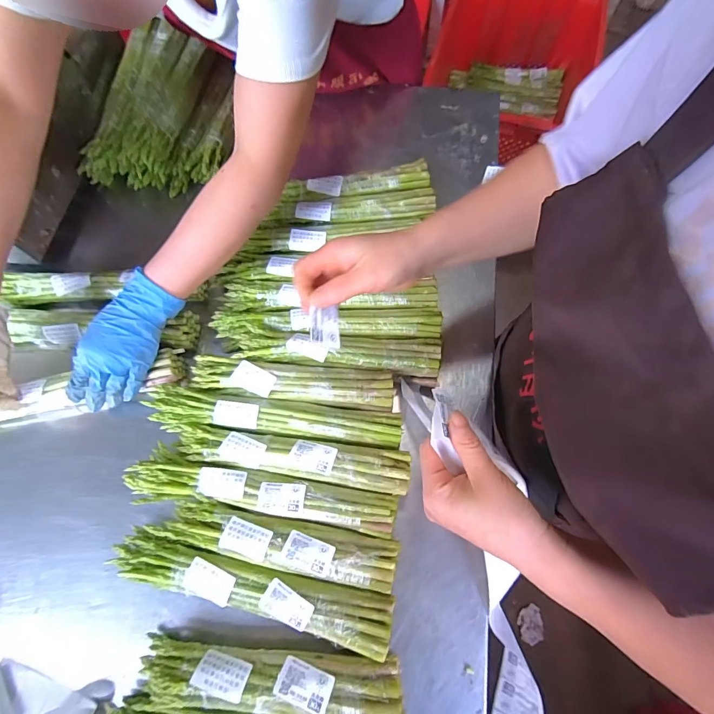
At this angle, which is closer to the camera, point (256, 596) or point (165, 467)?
point (256, 596)

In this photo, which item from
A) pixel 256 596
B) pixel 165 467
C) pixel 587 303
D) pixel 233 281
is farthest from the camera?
pixel 233 281

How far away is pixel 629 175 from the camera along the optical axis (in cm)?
20.8

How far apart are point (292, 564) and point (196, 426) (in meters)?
0.190

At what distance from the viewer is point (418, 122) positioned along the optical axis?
0.653 metres

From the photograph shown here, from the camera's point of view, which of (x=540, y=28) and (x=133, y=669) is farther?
(x=540, y=28)

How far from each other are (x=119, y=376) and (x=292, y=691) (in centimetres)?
36.5

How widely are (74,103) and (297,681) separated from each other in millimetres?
805

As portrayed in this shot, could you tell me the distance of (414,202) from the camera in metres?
0.540

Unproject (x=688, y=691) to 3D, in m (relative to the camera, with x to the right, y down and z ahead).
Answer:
(0.212, 0.214, 0.240)

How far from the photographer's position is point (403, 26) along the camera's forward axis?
61.3cm

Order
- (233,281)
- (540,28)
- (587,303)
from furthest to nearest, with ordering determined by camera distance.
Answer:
(540,28) → (233,281) → (587,303)

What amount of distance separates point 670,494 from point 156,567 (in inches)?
17.57

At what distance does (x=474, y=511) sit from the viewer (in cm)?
27.1

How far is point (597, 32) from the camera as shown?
3.818ft

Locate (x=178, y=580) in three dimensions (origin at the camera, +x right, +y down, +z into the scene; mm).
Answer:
(-184, 230, 386)

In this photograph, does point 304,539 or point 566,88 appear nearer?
point 304,539

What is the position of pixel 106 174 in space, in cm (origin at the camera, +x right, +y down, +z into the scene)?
(-39.5, -28.8, 59.3)

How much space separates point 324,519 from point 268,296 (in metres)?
0.286

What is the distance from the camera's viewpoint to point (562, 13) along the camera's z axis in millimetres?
1138

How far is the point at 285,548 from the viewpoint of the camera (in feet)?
1.260

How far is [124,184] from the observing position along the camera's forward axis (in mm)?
608

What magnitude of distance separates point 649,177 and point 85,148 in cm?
70.3
